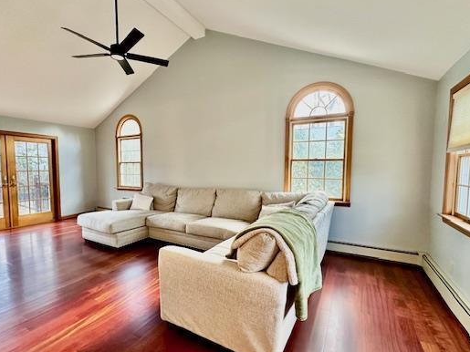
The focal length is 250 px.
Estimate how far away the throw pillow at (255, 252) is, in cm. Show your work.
Edge pixels: (237, 250), (278, 250)
Real size ≈ 26.5 cm
Size in pixels = 278 − 237 = 41 px
Distance = focal length × real size ÷ size in pixels = 250 × 26.5 ÷ 41 = 161.6 cm
